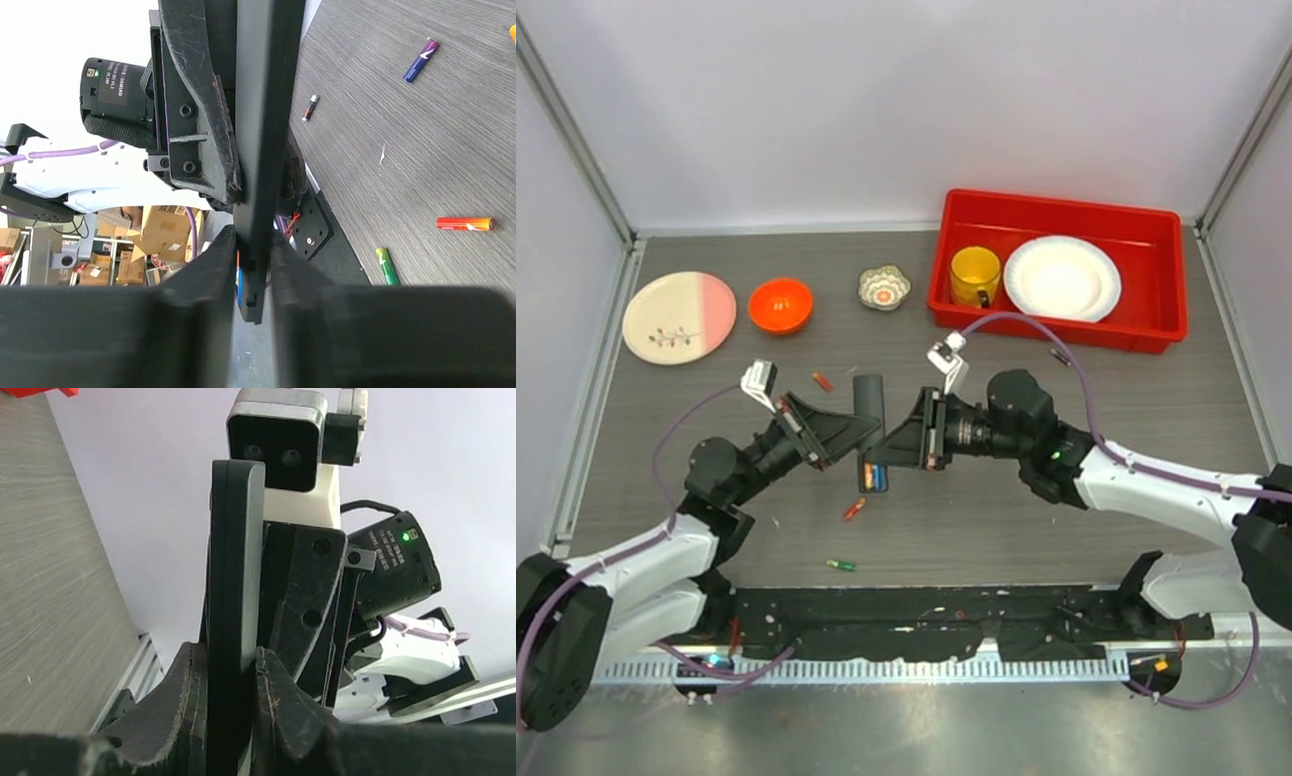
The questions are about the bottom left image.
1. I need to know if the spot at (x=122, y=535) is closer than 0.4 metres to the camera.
no
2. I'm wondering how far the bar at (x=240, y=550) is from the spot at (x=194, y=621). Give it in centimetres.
72.2 centimetres
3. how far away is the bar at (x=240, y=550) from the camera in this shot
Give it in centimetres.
11.1 centimetres
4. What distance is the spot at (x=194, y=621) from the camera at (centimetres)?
82.0 centimetres
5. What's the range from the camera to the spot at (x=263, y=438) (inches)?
8.2 inches
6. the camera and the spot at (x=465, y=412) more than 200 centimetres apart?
no
